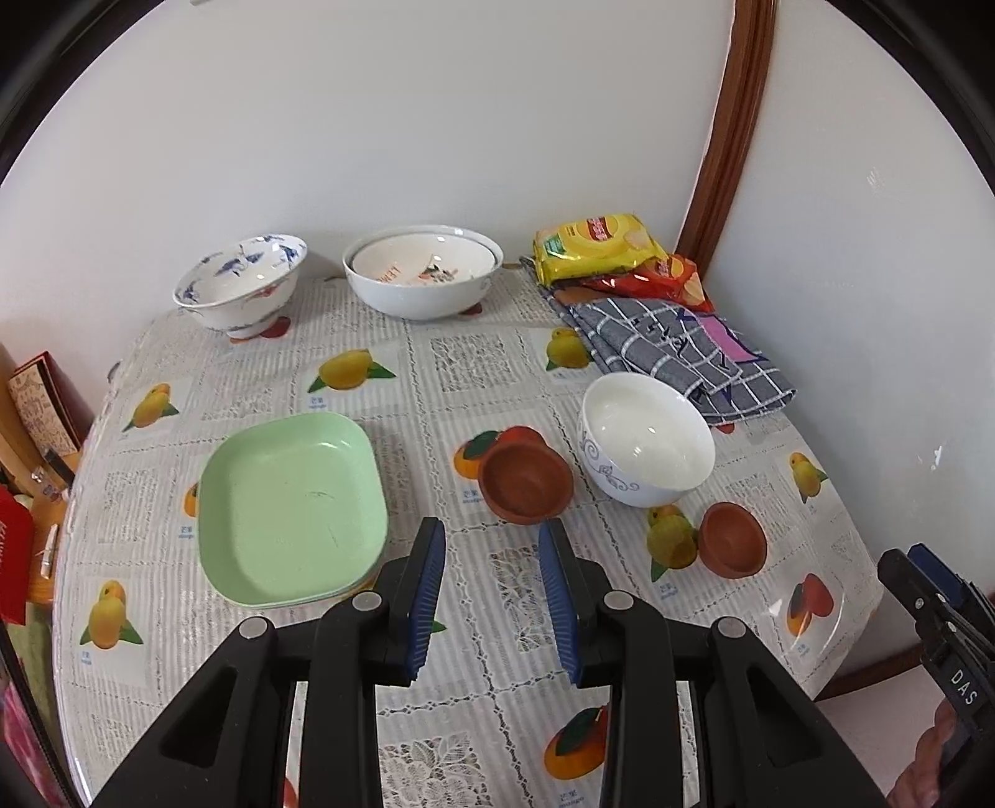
**Question:** A card covers exactly one half of the image, left or right. Which half must it be if the small white bowl @ (250, 281) is showing?
**Answer:** Right

**Question:** Starting at the middle of the photo, does the path to the green plate @ (291, 509) head towards or away from the left border?
**Answer:** Towards

**Question:** The green plate @ (291, 509) gets reached by a sideways scan starting at the image centre if the scan goes which way, left or right?
**Answer:** Left

